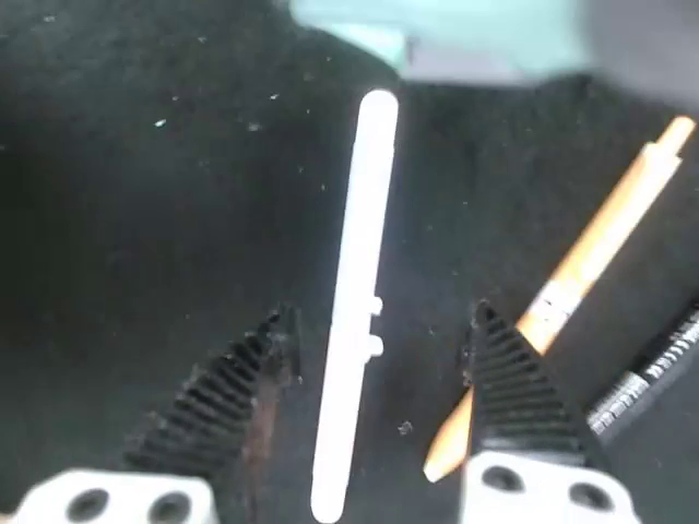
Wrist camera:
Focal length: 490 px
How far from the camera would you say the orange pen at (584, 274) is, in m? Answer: Approximately 0.165 meters.
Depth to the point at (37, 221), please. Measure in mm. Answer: Approximately 148 millimeters.
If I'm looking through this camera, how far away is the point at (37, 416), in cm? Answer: Approximately 16.1 centimeters.
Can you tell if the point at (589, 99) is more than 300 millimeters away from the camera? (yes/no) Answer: No.
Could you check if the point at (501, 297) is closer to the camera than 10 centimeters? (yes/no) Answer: No.
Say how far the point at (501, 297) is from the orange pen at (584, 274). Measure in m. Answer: Approximately 0.027 meters.
